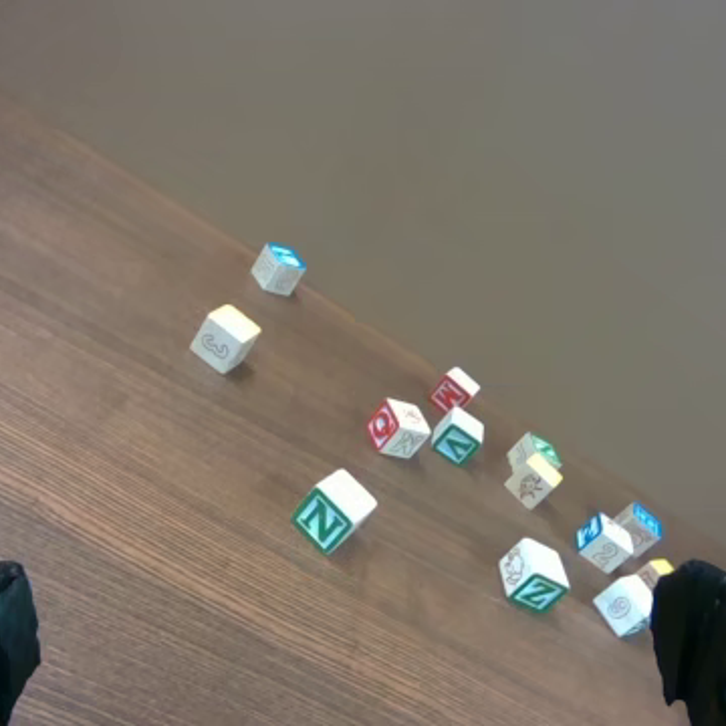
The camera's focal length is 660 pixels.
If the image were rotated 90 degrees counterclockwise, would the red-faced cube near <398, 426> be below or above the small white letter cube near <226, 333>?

Above

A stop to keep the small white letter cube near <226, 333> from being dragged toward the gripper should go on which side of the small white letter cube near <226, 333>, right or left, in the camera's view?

Right

